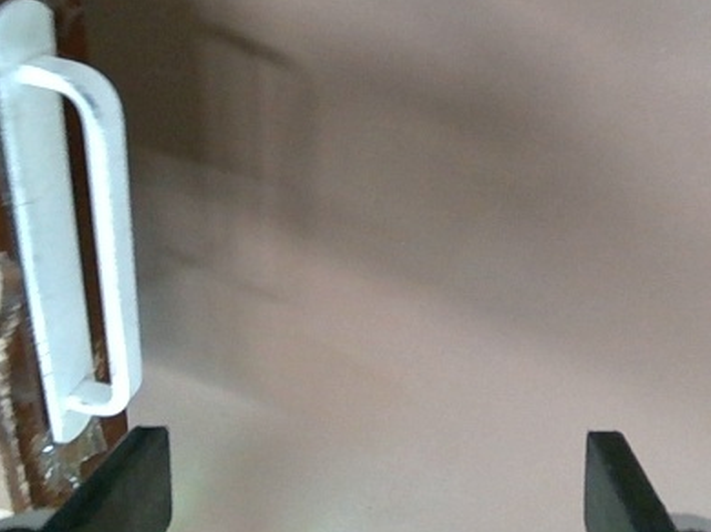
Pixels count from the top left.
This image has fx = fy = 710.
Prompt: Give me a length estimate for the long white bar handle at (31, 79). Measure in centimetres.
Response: about 18.1 cm

